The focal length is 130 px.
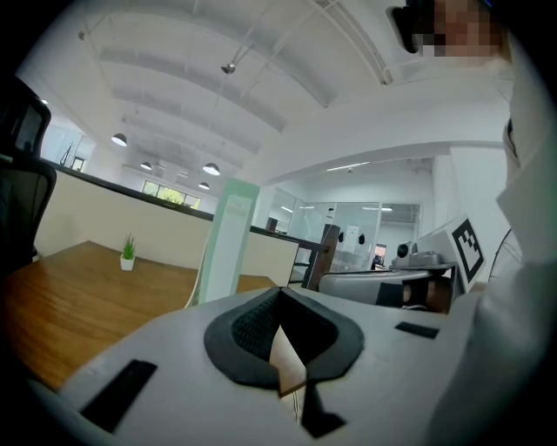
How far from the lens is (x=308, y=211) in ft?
14.21

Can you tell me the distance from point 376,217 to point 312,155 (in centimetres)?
209.6

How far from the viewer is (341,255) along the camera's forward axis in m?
3.10

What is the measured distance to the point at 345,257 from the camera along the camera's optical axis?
9.930 feet

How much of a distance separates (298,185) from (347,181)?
61.41 inches

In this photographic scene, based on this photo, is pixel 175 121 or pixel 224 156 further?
pixel 224 156

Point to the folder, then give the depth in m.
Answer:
(228,248), 0.145 m

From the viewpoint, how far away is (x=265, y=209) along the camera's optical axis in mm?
3427

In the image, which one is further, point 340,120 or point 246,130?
point 246,130

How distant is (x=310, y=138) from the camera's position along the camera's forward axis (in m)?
2.05

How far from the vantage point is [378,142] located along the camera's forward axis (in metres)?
1.12

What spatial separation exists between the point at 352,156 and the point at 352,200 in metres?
2.07

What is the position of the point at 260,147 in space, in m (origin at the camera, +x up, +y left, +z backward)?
(2.388, 0.579, -3.786)

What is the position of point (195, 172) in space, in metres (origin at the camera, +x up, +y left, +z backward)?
(2.264, 3.684, -5.009)

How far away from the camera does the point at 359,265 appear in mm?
2722

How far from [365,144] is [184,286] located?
198.9 centimetres

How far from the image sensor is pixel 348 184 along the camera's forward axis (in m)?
3.33

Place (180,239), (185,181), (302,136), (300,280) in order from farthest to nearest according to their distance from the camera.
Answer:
1. (185,181)
2. (302,136)
3. (300,280)
4. (180,239)
